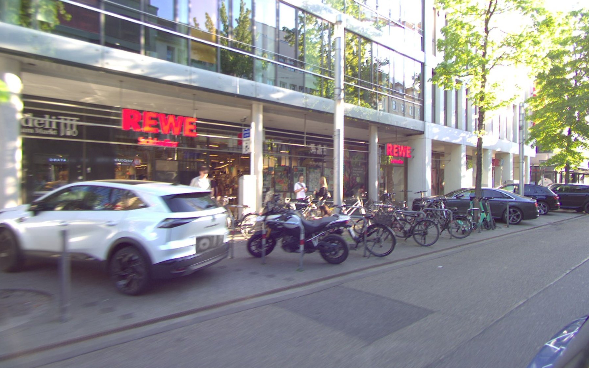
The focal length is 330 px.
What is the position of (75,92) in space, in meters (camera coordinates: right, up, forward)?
(-6.36, 2.57, 9.46)

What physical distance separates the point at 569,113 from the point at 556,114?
10.8 ft

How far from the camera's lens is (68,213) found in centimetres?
515

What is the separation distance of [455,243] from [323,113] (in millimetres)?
6568

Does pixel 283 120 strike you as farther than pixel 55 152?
Yes

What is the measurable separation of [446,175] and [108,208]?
64.1 ft

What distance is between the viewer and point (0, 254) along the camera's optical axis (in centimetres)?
562

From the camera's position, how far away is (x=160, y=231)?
15.1 ft

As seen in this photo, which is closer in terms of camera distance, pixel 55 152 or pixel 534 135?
pixel 55 152

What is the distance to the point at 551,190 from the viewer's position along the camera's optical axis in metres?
18.0

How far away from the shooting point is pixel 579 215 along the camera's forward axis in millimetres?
17292

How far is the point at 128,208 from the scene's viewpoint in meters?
4.92

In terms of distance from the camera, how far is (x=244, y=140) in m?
10.1

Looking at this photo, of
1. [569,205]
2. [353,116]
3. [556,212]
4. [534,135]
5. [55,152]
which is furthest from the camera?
[534,135]

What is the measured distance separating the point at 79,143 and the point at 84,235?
6942 mm

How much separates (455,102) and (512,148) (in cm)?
905

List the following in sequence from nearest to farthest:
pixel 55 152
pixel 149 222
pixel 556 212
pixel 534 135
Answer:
pixel 149 222
pixel 55 152
pixel 556 212
pixel 534 135

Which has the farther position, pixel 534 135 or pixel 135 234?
pixel 534 135

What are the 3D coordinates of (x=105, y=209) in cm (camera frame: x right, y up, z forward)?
(-290, -37, 502)

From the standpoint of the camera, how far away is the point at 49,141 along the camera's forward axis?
10.0 meters

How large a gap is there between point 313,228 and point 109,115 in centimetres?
855

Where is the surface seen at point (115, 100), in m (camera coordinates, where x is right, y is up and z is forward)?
(-5.73, 2.56, 10.41)

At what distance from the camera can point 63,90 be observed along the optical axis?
365 inches
